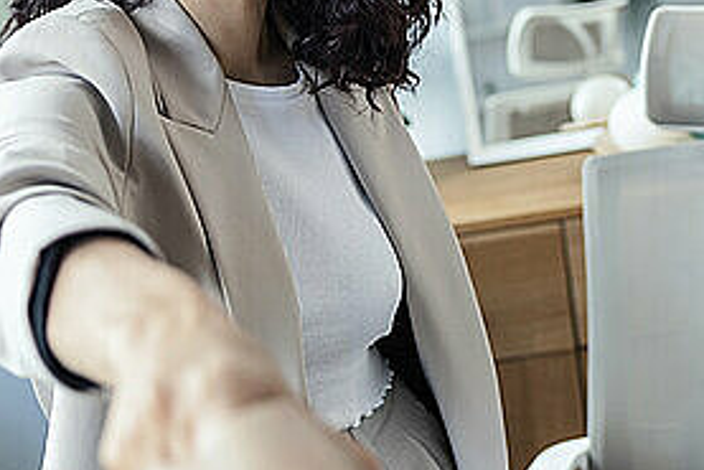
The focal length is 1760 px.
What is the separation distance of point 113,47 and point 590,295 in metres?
0.90

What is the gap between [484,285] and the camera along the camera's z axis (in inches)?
108

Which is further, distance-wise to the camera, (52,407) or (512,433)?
(512,433)

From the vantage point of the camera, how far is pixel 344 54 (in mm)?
1632

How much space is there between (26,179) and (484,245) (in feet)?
6.29

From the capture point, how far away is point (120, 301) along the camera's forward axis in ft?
1.86

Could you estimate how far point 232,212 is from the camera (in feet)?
4.52

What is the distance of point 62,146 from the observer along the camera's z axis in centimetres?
93

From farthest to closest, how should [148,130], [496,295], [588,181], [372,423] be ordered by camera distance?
[496,295], [588,181], [372,423], [148,130]

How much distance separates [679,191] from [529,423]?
0.84m

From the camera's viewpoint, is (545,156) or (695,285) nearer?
(695,285)

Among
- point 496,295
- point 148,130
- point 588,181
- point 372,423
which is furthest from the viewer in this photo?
point 496,295

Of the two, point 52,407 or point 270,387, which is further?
point 52,407

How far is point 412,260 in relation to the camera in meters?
1.63

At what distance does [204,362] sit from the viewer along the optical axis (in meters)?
0.46

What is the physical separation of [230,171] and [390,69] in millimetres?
337

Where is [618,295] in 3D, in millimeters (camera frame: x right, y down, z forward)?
(306, 69, 2040)

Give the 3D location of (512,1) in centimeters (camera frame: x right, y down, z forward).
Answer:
(28, -41, 310)

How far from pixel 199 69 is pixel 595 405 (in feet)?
2.61

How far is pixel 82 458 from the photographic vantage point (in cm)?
133

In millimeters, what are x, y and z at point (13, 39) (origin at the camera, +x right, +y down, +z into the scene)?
(-239, -138, 1231)

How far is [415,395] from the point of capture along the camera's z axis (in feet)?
5.64

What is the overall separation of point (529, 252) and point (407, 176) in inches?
41.9
